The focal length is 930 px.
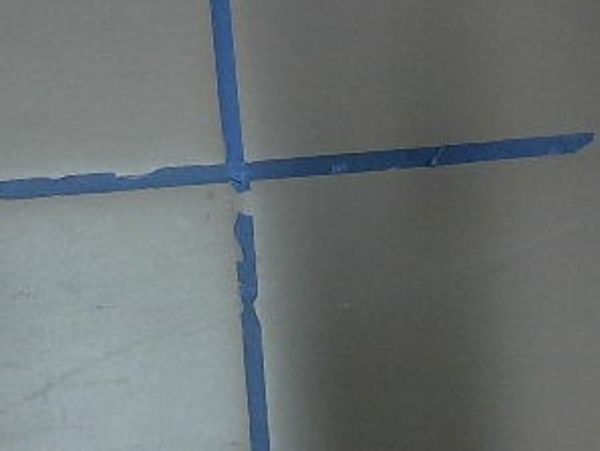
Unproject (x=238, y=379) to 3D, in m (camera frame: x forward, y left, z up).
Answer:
(0.496, 0.033, -0.082)

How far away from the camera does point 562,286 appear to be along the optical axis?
1.629 feet

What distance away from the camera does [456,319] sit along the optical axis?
0.496m

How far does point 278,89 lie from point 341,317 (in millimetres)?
124

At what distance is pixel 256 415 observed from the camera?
49.8 cm

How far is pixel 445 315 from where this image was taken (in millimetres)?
496

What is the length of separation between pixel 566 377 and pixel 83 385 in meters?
0.259

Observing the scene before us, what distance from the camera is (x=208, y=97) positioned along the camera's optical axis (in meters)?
0.483

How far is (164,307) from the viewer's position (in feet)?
1.613

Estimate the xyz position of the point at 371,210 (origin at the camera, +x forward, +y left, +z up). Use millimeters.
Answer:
(490, -37, 8)

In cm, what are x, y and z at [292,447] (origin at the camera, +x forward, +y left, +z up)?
(50.0, 0.4, -12.0)

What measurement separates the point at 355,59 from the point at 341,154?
0.049 meters

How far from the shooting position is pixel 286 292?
1.616ft

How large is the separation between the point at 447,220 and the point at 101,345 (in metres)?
0.194

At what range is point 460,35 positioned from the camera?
0.484m

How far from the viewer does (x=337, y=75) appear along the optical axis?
0.484 metres

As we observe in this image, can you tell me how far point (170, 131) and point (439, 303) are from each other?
16.8cm

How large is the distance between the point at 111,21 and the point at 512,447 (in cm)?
30.9
